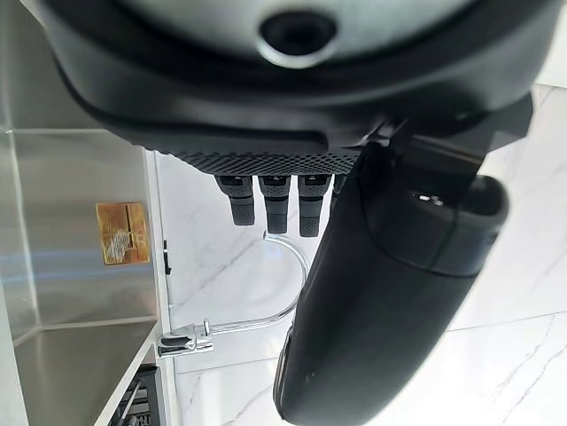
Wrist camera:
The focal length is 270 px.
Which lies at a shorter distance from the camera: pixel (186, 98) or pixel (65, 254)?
Pixel (186, 98).
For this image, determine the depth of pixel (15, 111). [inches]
Roughly 15.0 in.
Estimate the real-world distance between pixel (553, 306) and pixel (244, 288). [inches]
Roughly 34.7 in.
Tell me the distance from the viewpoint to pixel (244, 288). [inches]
Roughly 24.8 in.
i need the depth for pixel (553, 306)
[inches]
Roughly 30.3 in.
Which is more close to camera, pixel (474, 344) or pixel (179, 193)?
Pixel (179, 193).
